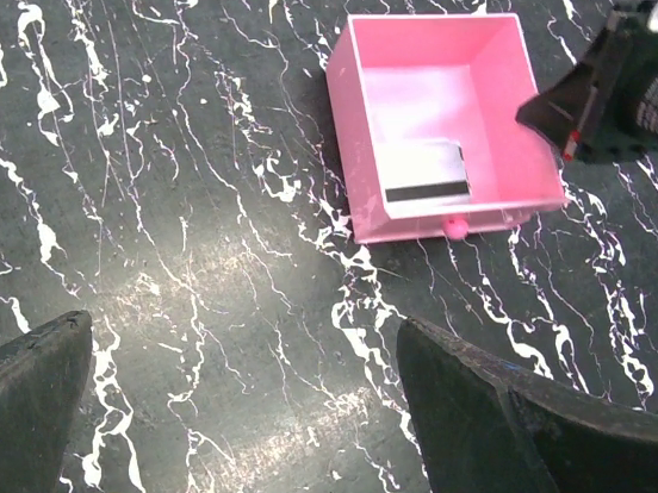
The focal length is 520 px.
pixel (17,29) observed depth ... 15 inches
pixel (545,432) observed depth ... 3 inches
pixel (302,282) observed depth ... 16 inches
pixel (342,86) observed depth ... 17 inches
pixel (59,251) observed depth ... 14 inches
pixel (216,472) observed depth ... 14 inches
